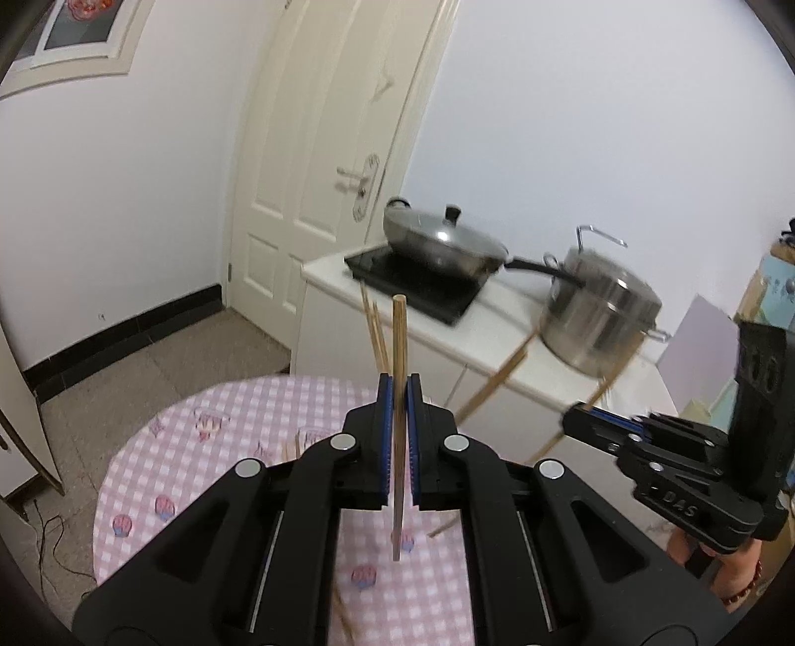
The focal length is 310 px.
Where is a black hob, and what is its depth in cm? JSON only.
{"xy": [440, 297], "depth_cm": 62.7}
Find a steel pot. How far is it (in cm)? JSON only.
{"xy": [589, 326], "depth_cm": 56.4}
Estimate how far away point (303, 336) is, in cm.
70.5
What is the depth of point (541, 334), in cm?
68.4
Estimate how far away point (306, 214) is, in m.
1.213
